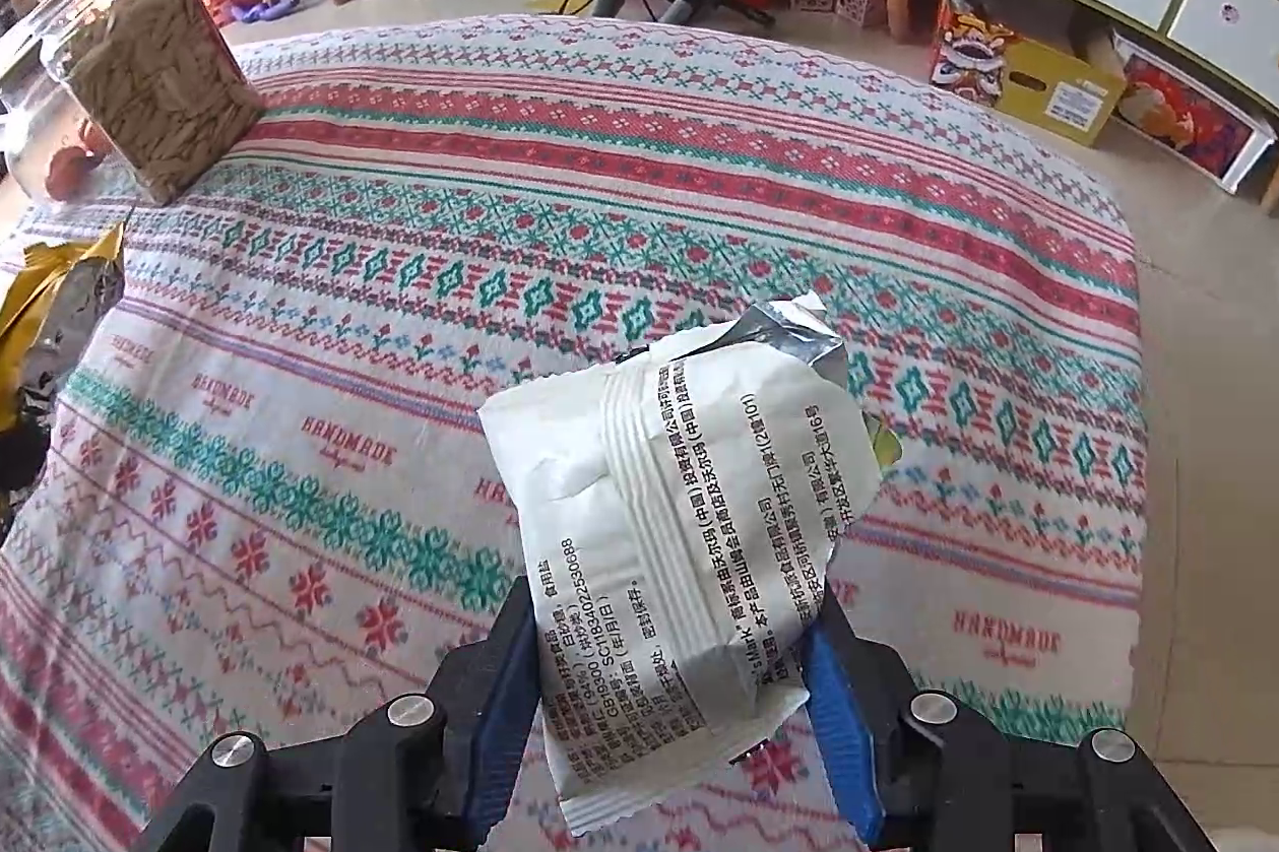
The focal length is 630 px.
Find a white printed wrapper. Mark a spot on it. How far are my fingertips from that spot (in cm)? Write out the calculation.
Where the fingertips would meet: pixel (678, 604), depth ≈ 12.9 cm
White printed wrapper: pixel (682, 485), depth ≈ 10.2 cm
Ahead = object depth - fingertip depth = 10.2 - 12.9 = -2.7 cm
Right of the fingertips ≈ 0.0 cm
Down from the fingertips ≈ -2.8 cm
Straight-line distance = √(ahead² + right² + down²) = √((-2.7)² + 0.0² + (-2.8)²) = 3.9 cm
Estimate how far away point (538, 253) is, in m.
0.209
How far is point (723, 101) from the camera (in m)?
0.241
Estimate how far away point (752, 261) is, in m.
0.204
